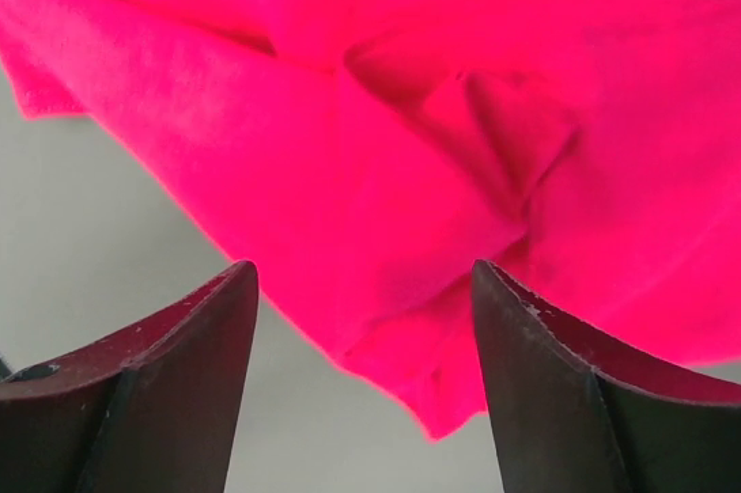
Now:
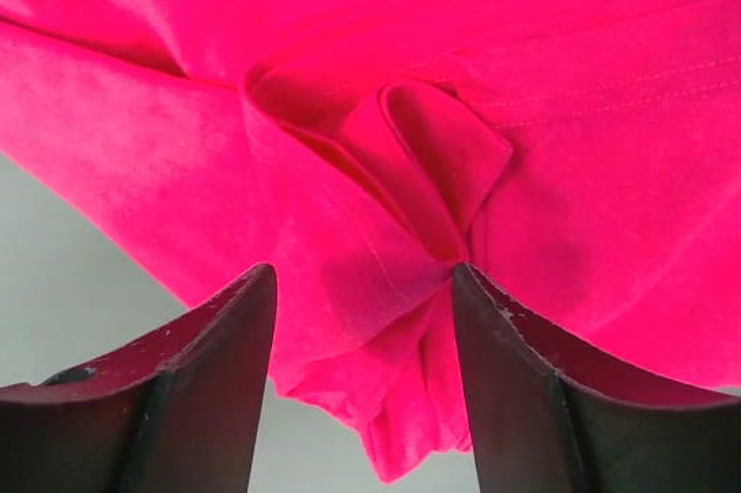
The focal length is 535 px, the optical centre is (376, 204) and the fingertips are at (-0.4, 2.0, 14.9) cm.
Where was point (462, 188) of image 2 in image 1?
[524, 164]
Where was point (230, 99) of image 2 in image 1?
[321, 79]
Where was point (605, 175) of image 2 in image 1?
[645, 157]
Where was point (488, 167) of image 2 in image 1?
[548, 147]
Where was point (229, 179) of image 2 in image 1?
[310, 151]
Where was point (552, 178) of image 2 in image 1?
[603, 160]
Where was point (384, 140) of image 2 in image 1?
[457, 119]
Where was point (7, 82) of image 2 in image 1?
[120, 55]
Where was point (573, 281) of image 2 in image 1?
[615, 248]
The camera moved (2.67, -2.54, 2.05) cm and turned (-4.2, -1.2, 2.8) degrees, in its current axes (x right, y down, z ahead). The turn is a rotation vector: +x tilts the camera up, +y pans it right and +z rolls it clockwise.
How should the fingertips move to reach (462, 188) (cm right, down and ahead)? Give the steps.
In image 1: (524, 164)
Lens distortion: small
Corrected for the turn = (524, 164) rotated by (4.2, 1.2, -2.8) degrees = (534, 116)
Disparity in x = 534 − 462 = 72 px
Pixels from centre = 534 − 376 = 158 px
Depth = (focal length × move right − pixels from centre × move ahead) ÷ disparity = (535 × 2.67 − 158 × 2.05) ÷ 72 = (1428.45 − 323.9) ÷ 72 = 1104.55 ÷ 72 = 15.3 cm
Right of the camera = (x − centre x) × depth ÷ focal length = (462 − 376) × 15.3 ÷ 535 = 2.5 cm
Down from the camera = (y − centre y) × depth ÷ focal length = (188 − 204) × 15.3 ÷ 535 = -0.5 cm
Offset = (right, down, depth) − fingertips = (2.5, -0.5, 15.3) − (-0.4, 2.0, 14.9) = (2.9, -2.5, 0.4) cm
Between the fingers? no
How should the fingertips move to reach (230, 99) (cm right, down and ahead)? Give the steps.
In image 1: (321, 79)
Lens distortion: small
Corrected for the turn = (321, 79) rotated by (4.2, 1.2, -2.8) degrees = (324, 40)
Disparity in x = 324 − 230 = 94 px
Pixels from centre = 324 − 376 = -52 px
Depth = (focal length × move right − pixels from centre × move ahead) ÷ disparity = (535 × 2.67 − (-52) × 2.05) ÷ 94 = (1428.45 − (-106.6)) ÷ 94 = 1535.05 ÷ 94 = 16.3 cm
Right of the camera = (x − centre x) × depth ÷ focal length = (230 − 376) × 16.3 ÷ 535 = -4.4 cm
Down from the camera = (y − centre y) × depth ÷ focal length = (99 − 204) × 16.3 ÷ 535 = -3.2 cm
Offset = (right, down, depth) − fingertips = (-4.4, -3.2, 16.3) − (-0.4, 2.0, 14.9) = (-4.0, -5.2, 1.4) cm
Between the fingers? no
